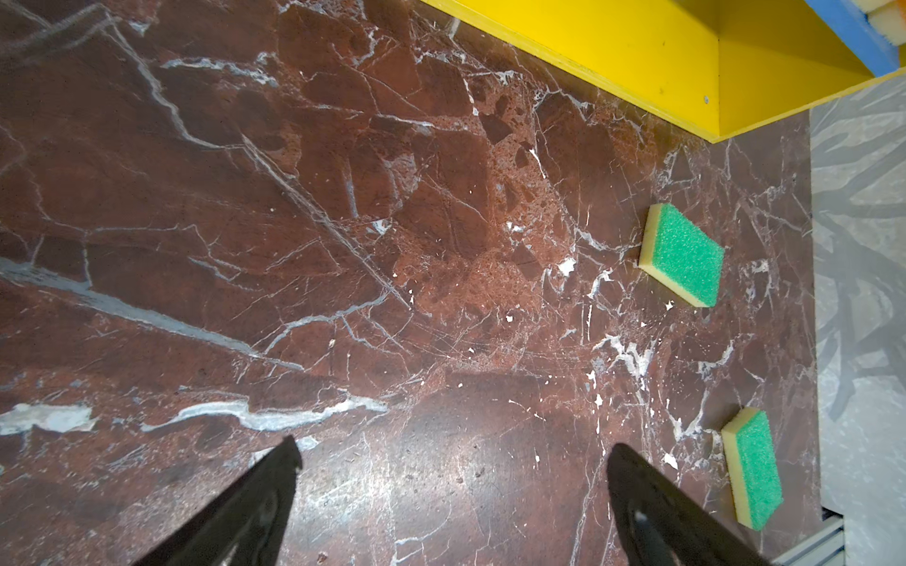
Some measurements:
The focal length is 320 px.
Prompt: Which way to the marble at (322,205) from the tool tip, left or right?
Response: left

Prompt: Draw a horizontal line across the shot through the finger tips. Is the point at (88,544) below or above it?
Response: below

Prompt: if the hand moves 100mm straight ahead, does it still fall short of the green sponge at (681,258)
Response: yes

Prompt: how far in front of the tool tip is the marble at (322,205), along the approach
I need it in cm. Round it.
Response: about 14cm

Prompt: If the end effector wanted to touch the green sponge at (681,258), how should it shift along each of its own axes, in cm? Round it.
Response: right by 24cm, down by 4cm and forward by 25cm

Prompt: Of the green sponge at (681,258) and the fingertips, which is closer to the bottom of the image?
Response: the fingertips

